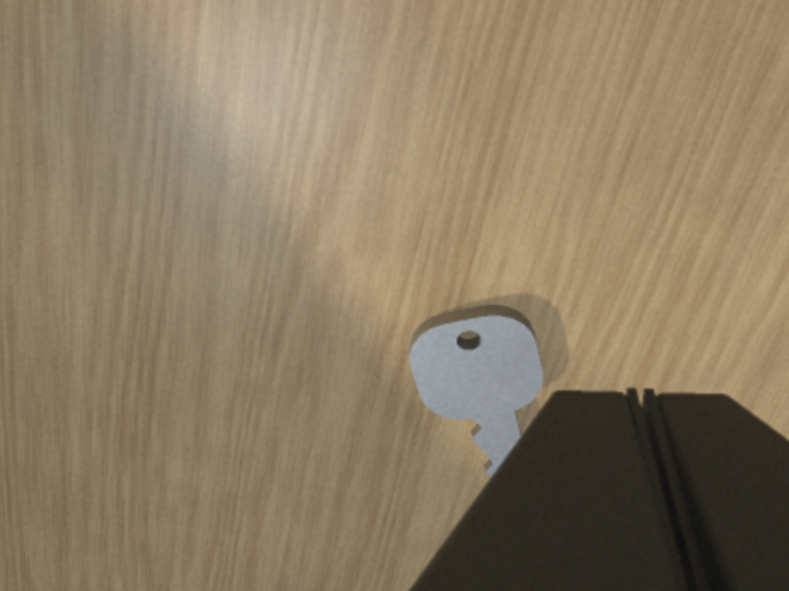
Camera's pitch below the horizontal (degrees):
54°
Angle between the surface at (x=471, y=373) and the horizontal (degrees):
0°
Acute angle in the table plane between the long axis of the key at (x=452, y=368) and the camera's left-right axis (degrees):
75°
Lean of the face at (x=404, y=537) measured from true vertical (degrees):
90°
